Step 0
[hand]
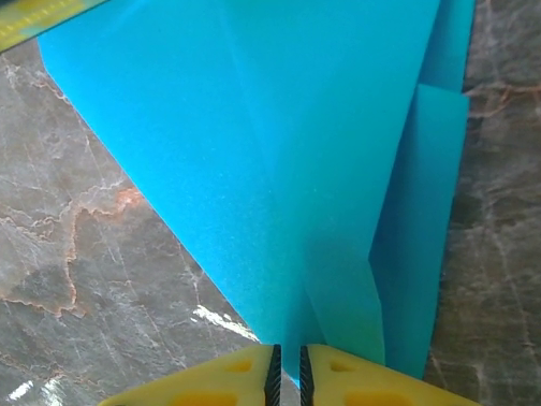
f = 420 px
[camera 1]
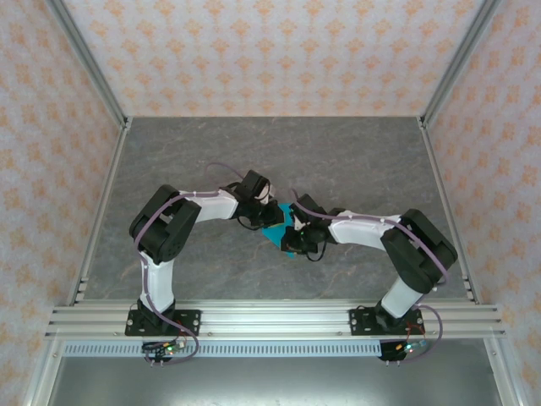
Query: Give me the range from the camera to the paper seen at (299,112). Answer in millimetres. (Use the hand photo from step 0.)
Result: 74 millimeters
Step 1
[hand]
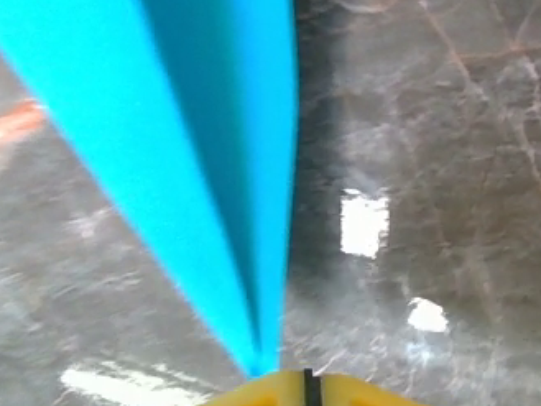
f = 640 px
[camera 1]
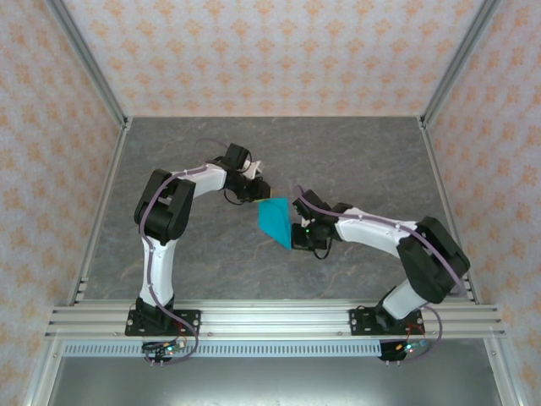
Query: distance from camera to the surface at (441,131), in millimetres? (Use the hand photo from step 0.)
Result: 62 millimeters
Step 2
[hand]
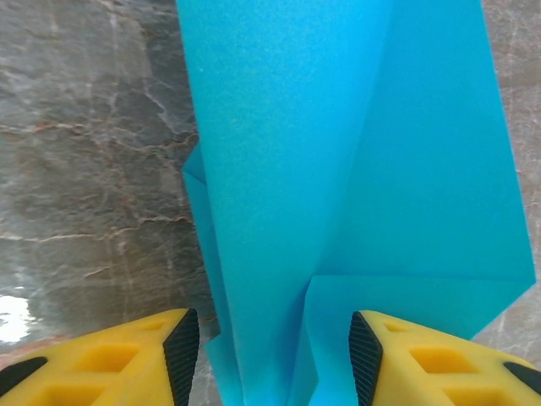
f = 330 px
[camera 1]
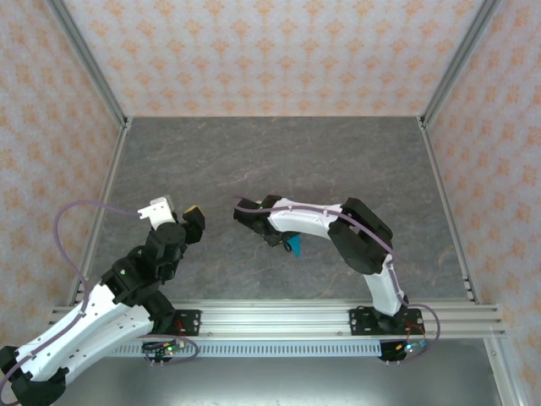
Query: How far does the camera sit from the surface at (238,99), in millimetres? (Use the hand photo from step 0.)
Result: 80 millimeters
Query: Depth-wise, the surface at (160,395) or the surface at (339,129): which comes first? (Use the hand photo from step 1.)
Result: The surface at (339,129)
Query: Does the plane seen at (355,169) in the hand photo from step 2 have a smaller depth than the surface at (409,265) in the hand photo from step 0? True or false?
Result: False
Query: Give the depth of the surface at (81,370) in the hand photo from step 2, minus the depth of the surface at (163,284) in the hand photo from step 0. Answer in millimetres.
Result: -54 millimeters
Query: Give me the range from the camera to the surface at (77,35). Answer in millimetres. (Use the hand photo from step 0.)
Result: 97 millimeters
